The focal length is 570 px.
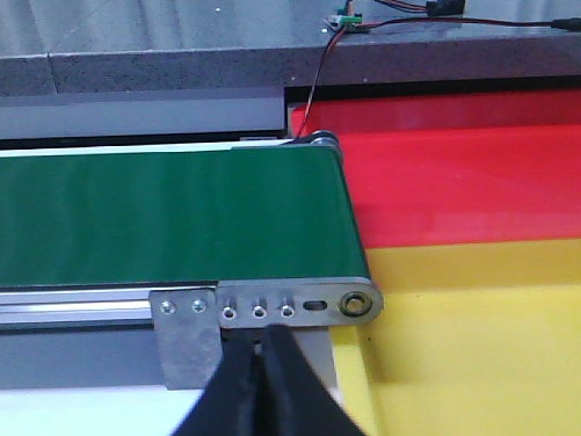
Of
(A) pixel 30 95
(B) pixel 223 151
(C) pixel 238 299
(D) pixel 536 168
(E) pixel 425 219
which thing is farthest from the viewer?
(A) pixel 30 95

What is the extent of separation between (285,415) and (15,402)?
292mm

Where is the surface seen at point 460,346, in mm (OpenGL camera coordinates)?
(99, -74, -336)

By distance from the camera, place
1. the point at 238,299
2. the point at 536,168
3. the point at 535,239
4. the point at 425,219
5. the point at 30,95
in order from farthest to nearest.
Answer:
the point at 30,95
the point at 536,168
the point at 425,219
the point at 535,239
the point at 238,299

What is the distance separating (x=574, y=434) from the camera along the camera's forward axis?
28.5 cm

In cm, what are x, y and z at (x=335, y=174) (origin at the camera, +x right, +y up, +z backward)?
(3.0, 2.9, -37.7)

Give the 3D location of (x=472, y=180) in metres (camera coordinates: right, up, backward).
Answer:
(0.158, 0.033, -0.506)

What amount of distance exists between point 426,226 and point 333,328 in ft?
0.56

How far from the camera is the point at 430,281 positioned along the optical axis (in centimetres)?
37.7

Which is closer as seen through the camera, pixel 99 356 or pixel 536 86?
pixel 99 356

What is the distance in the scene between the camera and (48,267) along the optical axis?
299 millimetres

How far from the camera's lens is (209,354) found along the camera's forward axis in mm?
306

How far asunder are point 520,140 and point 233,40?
0.981ft

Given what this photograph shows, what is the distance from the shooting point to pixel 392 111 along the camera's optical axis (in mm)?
583

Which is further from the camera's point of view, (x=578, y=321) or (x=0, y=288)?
(x=578, y=321)

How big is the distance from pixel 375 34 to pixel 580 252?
29.1 centimetres

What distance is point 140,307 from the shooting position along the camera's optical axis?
0.29 meters

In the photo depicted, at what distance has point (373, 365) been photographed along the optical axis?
0.33 m

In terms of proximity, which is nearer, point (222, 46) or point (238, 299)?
point (238, 299)

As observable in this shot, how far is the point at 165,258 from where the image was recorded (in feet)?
1.00

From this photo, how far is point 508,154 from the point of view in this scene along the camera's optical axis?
546 millimetres

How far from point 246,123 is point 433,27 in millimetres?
208

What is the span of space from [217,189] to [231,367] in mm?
278
